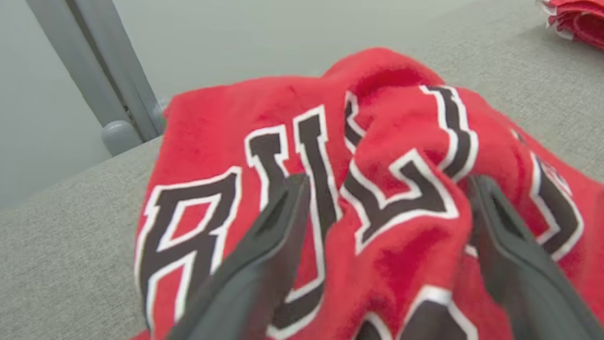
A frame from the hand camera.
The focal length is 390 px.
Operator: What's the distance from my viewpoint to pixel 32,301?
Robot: ~8.4 inches.
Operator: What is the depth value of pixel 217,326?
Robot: ~2.7 inches.
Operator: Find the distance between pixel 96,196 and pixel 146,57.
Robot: ~13.1 inches.
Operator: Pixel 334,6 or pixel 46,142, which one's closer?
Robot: Pixel 46,142.
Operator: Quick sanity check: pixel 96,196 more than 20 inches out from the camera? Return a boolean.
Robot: False
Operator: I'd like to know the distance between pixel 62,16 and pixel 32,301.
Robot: ~14.9 inches.
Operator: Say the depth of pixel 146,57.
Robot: ~21.8 inches.
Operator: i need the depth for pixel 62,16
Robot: ~18.9 inches.
